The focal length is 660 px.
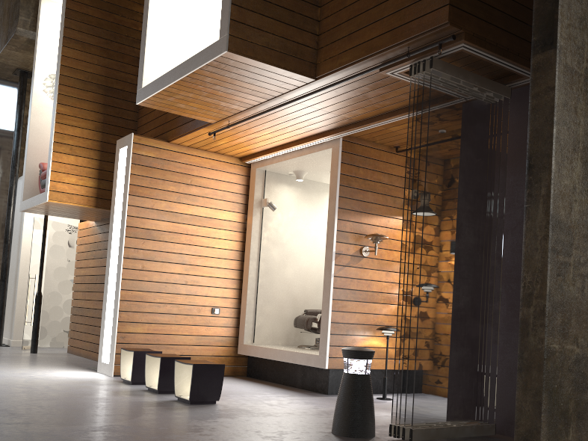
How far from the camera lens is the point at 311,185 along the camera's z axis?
988 cm

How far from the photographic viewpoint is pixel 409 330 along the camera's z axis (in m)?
5.10

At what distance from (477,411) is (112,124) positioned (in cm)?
665

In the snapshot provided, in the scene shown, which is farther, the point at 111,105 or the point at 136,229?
the point at 111,105

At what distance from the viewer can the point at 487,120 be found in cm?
560

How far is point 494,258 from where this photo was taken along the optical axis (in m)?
5.54

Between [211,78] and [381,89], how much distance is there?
159 cm

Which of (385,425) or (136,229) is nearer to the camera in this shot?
(385,425)

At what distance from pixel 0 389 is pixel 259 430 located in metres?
2.92

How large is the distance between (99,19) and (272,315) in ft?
15.9

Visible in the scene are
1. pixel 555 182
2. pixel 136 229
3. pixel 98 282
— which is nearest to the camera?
pixel 555 182

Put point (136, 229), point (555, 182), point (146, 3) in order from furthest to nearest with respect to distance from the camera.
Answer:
point (136, 229), point (146, 3), point (555, 182)

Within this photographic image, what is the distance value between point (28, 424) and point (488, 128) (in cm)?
429

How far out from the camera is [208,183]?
9116 mm

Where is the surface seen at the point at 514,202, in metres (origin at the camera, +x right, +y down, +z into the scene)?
(1.94, -0.15, 5.84)

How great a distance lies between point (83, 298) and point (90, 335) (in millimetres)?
806

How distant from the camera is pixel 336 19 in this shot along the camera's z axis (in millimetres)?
6011

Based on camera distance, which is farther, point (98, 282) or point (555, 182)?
point (98, 282)

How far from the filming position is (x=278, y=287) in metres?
9.40

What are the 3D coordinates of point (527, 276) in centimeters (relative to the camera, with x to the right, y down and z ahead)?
(117, 28, 328)

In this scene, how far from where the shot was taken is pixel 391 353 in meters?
8.05

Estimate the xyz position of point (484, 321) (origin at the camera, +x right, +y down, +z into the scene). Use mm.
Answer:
(1575, 830, 5409)

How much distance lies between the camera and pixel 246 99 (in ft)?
22.5
